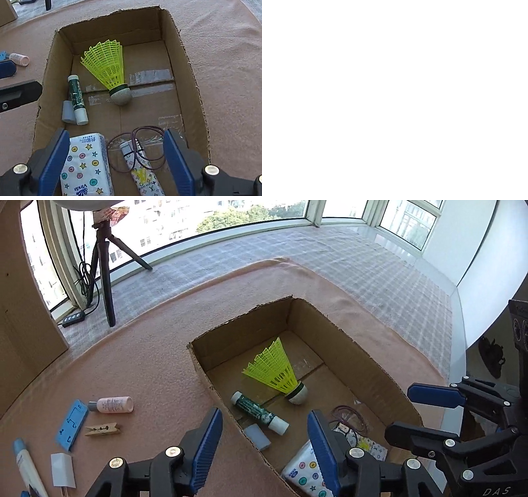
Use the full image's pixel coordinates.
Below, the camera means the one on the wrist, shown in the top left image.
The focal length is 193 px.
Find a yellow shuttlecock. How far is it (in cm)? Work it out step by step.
Pixel: (110, 69)
Opposite edges: (95, 46), (129, 89)
Span in the image = √((129 − 95)² + (89 − 46)²) = 55 px
Physical span ≈ 7.2 cm
Distance = focal length × physical span ÷ span in the image = 193 × 7.2 ÷ 55 = 25.3 cm
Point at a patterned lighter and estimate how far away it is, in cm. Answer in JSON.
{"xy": [147, 184], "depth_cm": 18.0}
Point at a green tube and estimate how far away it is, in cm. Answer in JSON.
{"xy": [77, 100], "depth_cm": 25.2}
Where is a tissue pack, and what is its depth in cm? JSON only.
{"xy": [86, 173], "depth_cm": 18.5}
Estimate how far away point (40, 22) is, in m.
0.430
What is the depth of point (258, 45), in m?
0.253
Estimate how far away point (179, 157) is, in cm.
8.5
